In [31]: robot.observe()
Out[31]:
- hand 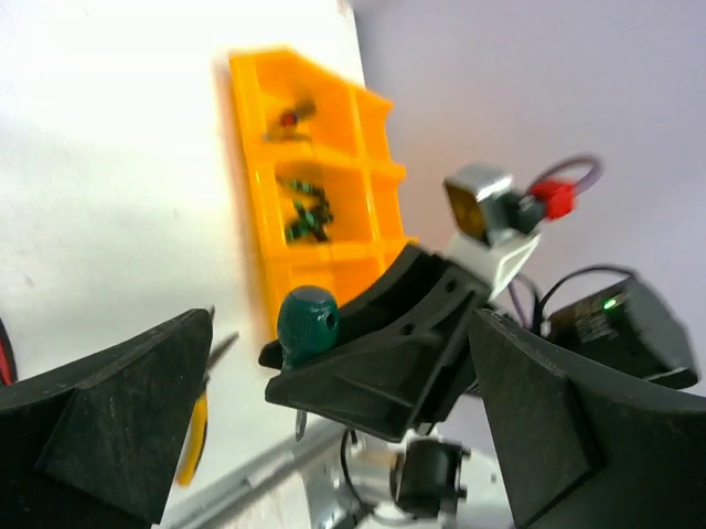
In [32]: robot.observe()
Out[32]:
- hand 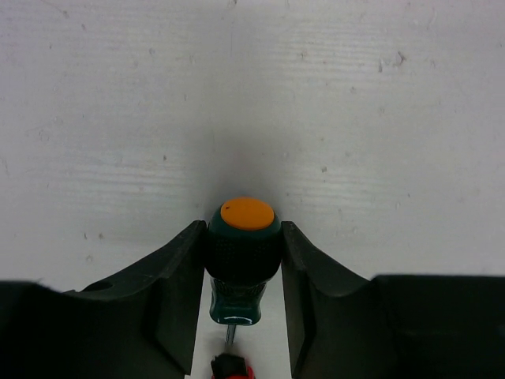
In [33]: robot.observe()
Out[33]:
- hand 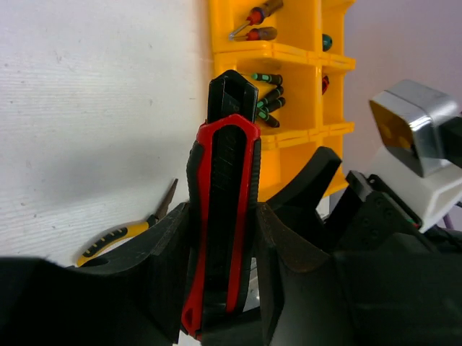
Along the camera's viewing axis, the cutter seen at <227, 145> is 12.7 centimetres out.
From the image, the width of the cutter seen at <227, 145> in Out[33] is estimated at 3.1 centimetres.
